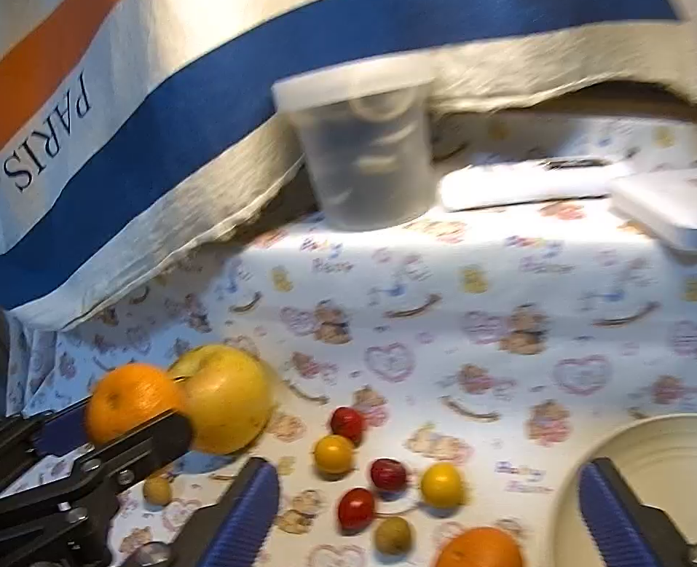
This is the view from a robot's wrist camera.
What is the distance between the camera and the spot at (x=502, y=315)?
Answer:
0.254 meters
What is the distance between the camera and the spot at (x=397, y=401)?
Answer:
0.314 meters
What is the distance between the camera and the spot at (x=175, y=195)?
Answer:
0.274 meters
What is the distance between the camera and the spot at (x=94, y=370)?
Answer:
0.453 meters
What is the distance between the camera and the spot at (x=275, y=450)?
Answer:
0.323 meters
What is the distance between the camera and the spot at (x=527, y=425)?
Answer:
0.273 meters
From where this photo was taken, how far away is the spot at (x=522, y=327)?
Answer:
0.252 meters
